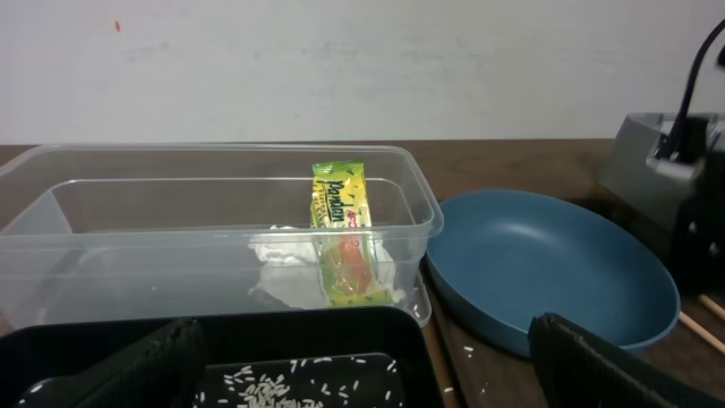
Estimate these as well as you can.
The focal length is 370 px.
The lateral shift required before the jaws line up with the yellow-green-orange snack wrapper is 20 mm left.
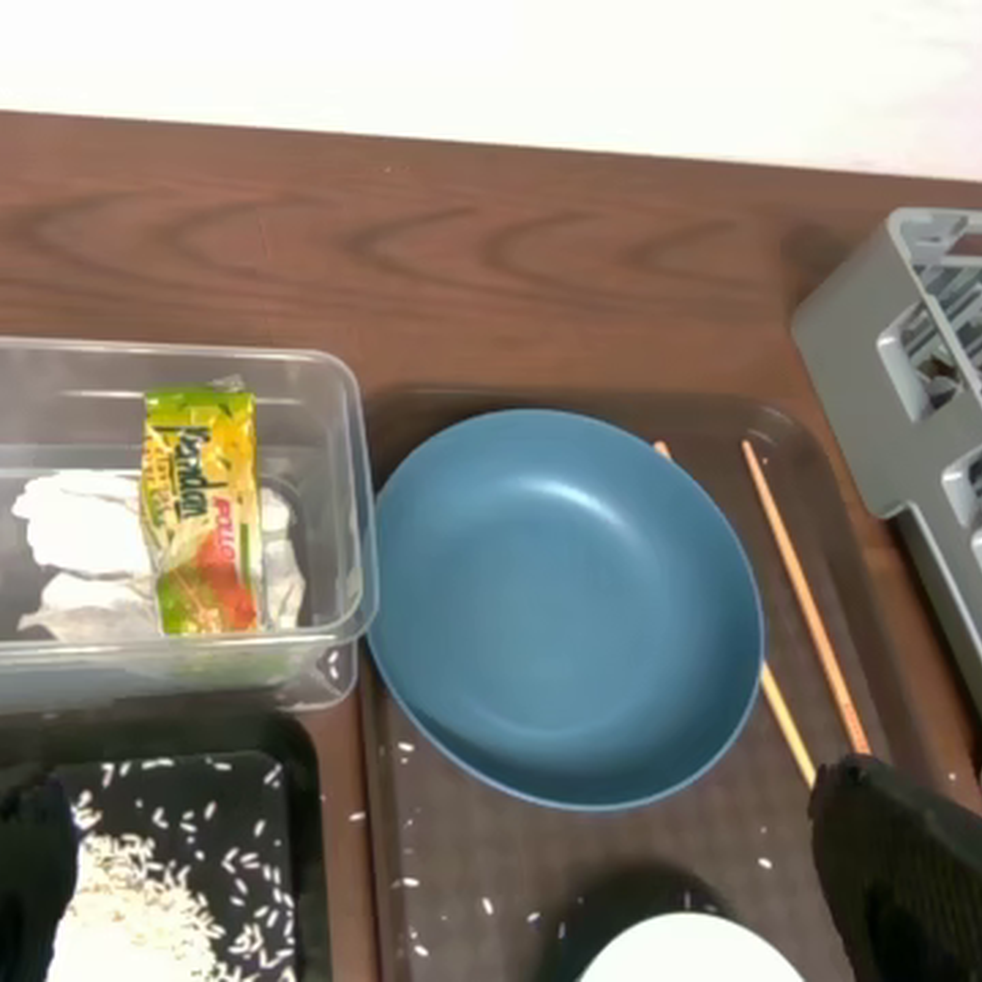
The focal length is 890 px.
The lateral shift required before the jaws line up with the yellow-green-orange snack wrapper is 102 mm left.
